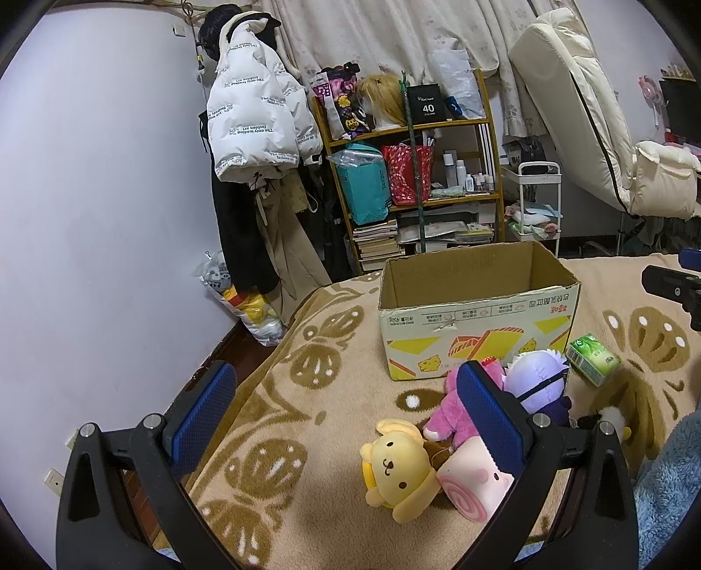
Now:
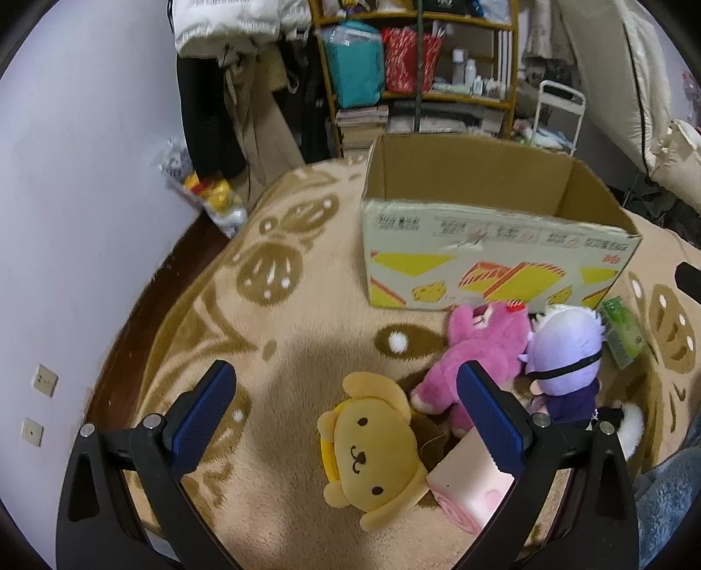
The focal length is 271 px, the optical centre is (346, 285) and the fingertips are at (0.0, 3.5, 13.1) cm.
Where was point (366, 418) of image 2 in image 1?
[392, 442]
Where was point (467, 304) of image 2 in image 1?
[456, 367]
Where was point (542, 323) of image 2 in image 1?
[510, 368]
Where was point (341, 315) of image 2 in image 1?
[372, 388]
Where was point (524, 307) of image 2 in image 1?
[495, 360]
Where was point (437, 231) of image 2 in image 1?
[425, 322]
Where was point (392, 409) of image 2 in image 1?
[410, 436]
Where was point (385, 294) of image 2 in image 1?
[400, 370]
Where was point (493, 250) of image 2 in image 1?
[464, 327]
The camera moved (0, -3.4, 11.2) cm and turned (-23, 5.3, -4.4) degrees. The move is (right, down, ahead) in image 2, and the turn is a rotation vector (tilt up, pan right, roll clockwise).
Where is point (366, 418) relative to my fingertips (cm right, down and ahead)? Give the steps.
Match in image 1: (392, 442)
Lens distortion: too large to triangulate
Depth by eye ≈ 15.8 cm
Right of the camera ≈ 1.3 cm
Down from the camera ≈ 8.5 cm
From the fingertips = (right, down, depth) - fingertips = (1.3, 8.5, 15.8) - (0.0, 3.5, 13.1) = (1.3, 5.0, 2.7) cm
Between the fingers? no
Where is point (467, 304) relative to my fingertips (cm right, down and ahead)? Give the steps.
Match in image 1: (456, 367)
Lens distortion: too large to triangulate
Depth by eye ≈ 22.1 cm
Right of the camera ≈ 10.6 cm
Down from the camera ≈ 1.6 cm
From the fingertips = (right, down, depth) - fingertips = (10.6, 1.6, 22.1) - (0.0, 3.5, 13.1) = (10.6, -1.9, 9.0) cm
Between the fingers? no
